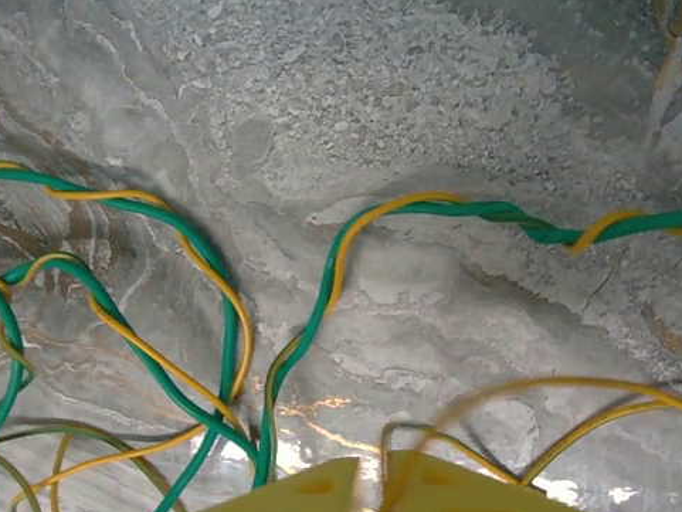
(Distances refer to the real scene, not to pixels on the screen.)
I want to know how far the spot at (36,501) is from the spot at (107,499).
0.026 m

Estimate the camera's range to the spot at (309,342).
0.141 m or so.

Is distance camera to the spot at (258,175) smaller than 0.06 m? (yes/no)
no

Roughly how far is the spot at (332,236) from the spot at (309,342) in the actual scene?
About 0.028 m apart.

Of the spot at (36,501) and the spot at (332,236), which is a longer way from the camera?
The spot at (36,501) is further.

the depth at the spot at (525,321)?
It's about 0.127 m away.

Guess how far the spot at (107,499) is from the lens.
Maybe 0.170 m.

